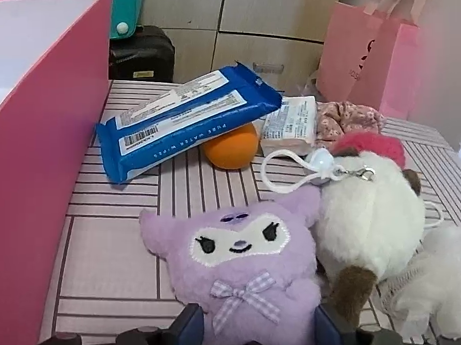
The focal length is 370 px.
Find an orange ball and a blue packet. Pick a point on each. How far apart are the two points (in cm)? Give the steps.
Orange ball: at (230, 151), depth ≈ 26.3 cm
Blue packet: at (230, 96), depth ≈ 25.3 cm
Offset across the image ≈ 3.8 cm
Depth offset = 26.3 - 25.3 = 1.0 cm
Total distance = √(offset across the image² + depth offset²) = √(3.8² + 1.0²) = 3.9 cm
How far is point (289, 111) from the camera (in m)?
0.315
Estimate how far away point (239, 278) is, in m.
0.160
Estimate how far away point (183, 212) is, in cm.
24.3
